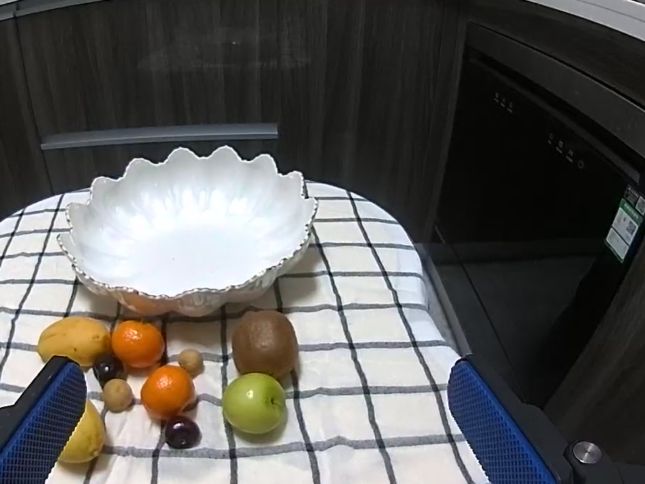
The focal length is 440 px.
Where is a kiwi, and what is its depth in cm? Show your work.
Position in the image: (265, 345)
Edge pixels: (231, 344), (297, 344)
Span in the image = 297 - 231 = 66 px
Real span ≈ 5.5 cm
Distance = focal length * real span / span in the image = 440 * 5.5 / 66 = 36.7 cm
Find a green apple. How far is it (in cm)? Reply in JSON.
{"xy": [253, 397], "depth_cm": 31.0}
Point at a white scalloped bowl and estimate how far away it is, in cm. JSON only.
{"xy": [189, 236], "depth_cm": 53.9}
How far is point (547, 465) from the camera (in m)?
0.06
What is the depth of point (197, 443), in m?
0.31
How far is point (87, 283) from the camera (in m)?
0.40
